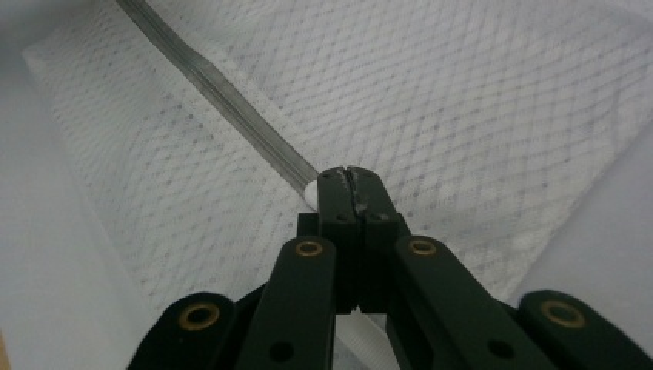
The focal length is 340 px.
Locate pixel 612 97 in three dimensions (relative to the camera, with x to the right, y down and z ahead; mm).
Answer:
(105, -32, 122)

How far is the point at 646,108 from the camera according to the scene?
118mm

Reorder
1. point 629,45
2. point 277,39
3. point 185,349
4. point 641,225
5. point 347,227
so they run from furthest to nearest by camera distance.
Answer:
point 277,39
point 629,45
point 641,225
point 347,227
point 185,349

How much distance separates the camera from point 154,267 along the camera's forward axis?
0.136 metres

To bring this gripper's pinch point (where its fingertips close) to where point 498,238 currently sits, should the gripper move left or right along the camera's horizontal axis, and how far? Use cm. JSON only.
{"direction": "right", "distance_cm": 4.8}

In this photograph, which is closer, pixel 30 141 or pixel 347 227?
pixel 347 227

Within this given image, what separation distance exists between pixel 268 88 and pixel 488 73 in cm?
9.8

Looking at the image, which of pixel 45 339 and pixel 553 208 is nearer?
pixel 553 208

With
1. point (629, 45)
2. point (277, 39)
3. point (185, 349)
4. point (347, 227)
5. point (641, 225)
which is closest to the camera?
point (185, 349)

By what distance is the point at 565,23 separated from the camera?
0.138 meters

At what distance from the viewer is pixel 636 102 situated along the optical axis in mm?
119

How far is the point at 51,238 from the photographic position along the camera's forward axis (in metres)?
0.158

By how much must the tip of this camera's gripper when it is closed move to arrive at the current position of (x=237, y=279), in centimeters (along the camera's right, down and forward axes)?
(-4.1, 2.9, 1.1)

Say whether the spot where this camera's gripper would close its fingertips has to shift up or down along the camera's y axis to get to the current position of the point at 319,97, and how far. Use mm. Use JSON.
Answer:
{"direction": "up", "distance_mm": 46}

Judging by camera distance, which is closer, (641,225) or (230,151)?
(641,225)

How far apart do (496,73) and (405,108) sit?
40 millimetres

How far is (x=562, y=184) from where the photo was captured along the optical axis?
0.114 metres

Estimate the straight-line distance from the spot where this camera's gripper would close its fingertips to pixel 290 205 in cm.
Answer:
3.1

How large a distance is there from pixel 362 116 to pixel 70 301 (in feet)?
0.485

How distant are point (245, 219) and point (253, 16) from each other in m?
0.120

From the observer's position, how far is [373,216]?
7.4 centimetres

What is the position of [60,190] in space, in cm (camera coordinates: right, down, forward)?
(-13.6, 0.3, 17.0)

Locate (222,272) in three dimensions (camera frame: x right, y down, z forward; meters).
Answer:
(-0.039, 0.033, 0.127)

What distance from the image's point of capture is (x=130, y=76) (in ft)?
0.629

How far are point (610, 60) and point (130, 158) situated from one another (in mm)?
212

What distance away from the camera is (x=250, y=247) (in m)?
0.129
